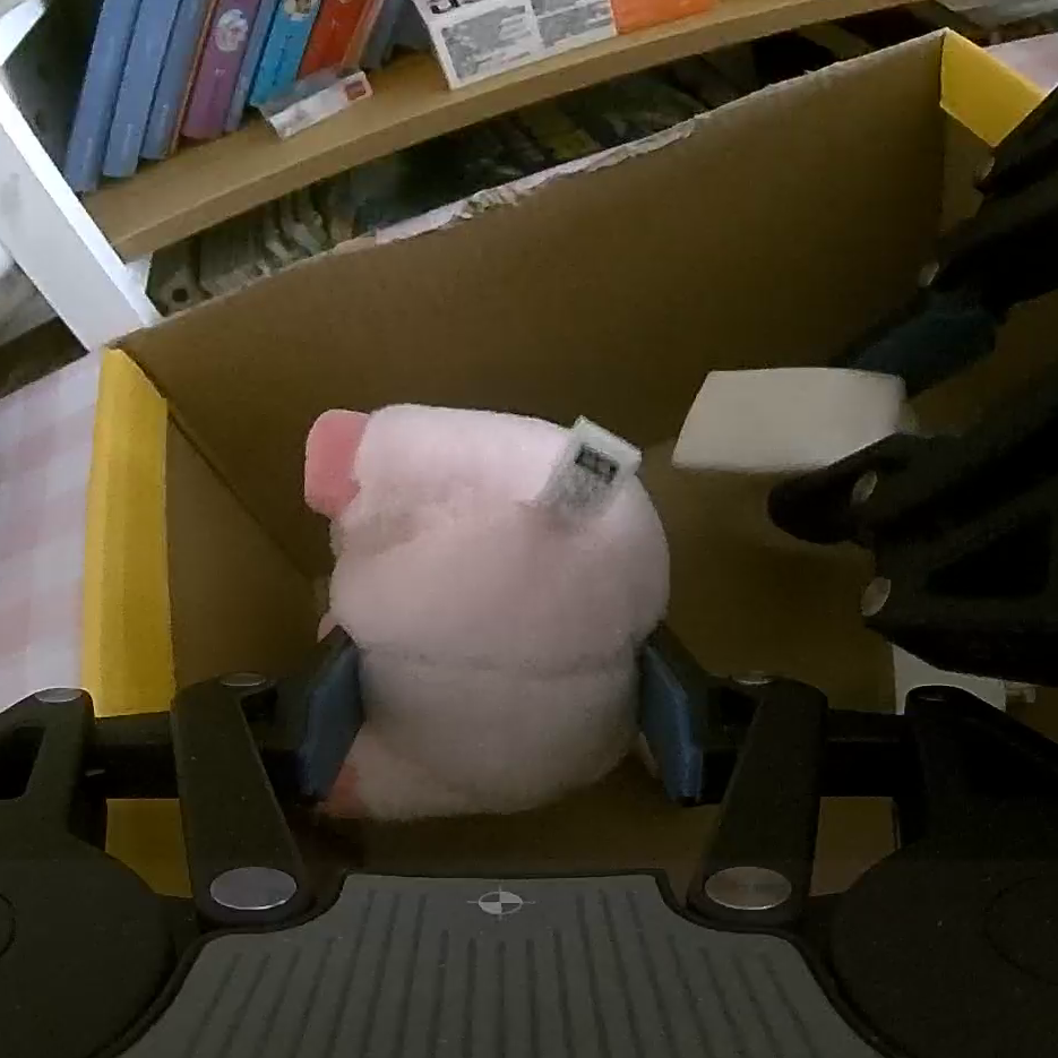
Destination is the pink checked cloth near (15,470). Moving the pink plush pig near (501,574) there: closer to the camera or farther from the camera?
=> farther
Relative to the pink plush pig near (501,574), tell me if the pink checked cloth near (15,470) is right or left in the image.
=> left
Which way, left or right, should the open cardboard box near (579,246) be dragged across the image to reach the pink checked cloth near (15,470)?
=> left
